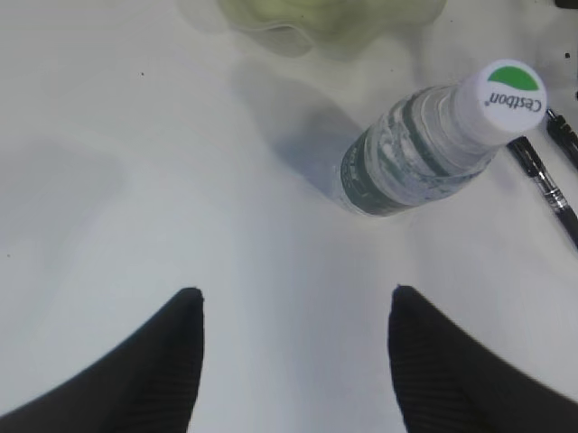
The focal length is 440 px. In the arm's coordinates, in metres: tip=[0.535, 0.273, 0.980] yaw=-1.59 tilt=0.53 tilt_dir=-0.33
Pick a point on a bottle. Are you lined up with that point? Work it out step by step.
Bottle: at (442, 134)
Spot straight below the gripper: (245, 284)
Error right in the picture ≈ 0.075 m
Error up in the picture ≈ 0.071 m
Picture right, in the arm's axes = (cos(yaw), sin(yaw)) = (cos(-1.59), sin(-1.59)) = (-0.019, -1.000)
Picture up, in the arm's axes = (-sin(yaw), cos(yaw)) = (1.000, -0.019)
Move = error right × picture right + error up × picture up = 0.075 × (-0.019, -1.000) + 0.071 × (1.000, -0.019) = (0.070, -0.076) m
New position = tip + move = (0.535, 0.273) + (0.070, -0.076) = (0.605, 0.197) m
Length of the move = √(0.070² + (-0.076)²) = 0.103 m
Lined up (within 0.02 m)? 0.103 ≥ 0.02, so no
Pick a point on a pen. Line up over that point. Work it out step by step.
Pen: at (520, 146)
Spot straight below the gripper: (245, 284)
Error right in the picture ≈ 0.218 m
Error up in the picture ≈ 0.109 m
Picture right, in the arm's axes = (cos(yaw), sin(yaw)) = (cos(-1.59), sin(-1.59)) = (-0.019, -1.000)
Picture up, in the arm's axes = (-sin(yaw), cos(yaw)) = (1.000, -0.019)
Move = error right × picture right + error up × picture up = 0.218 × (-0.019, -1.000) + 0.109 × (1.000, -0.019) = (0.105, -0.220) m
New position = tip + move = (0.535, 0.273) + (0.105, -0.220) = (0.640, 0.053) m
Length of the move = √(0.105² + (-0.220)²) = 0.244 m
Already lined up (within 0.02 m)? 0.244 ≥ 0.02, so no
